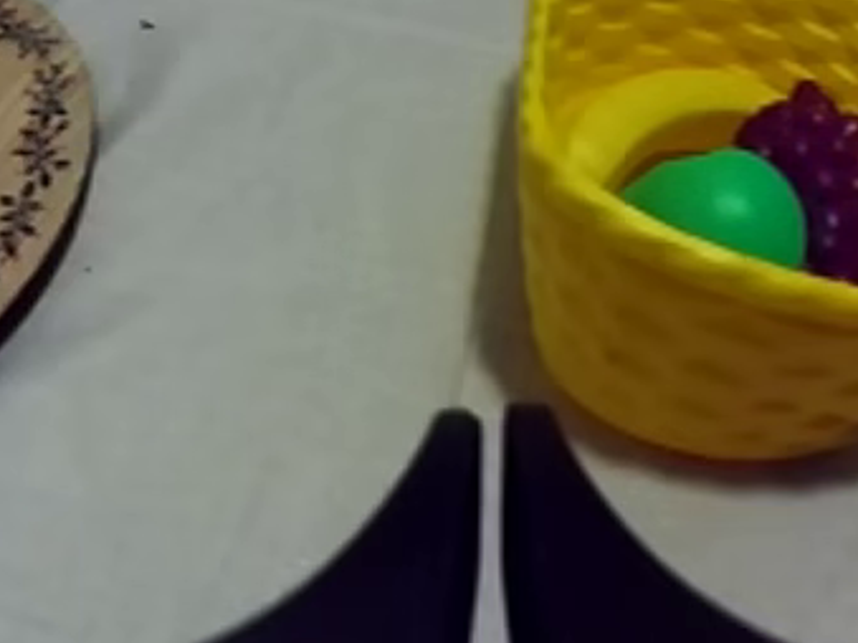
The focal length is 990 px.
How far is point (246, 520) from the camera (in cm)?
27.2
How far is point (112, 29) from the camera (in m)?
0.420
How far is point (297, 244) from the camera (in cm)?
35.2
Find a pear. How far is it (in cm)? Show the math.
Location: (715, 206)
Opposite edges: (653, 166), (806, 228)
Apparent size = √((806 − 653)² + (228 − 166)²) = 165 px
Actual size ≈ 5.8 cm
Depth = focal length × actual size / apparent size = 990 × 5.8 / 165 = 34.8 cm
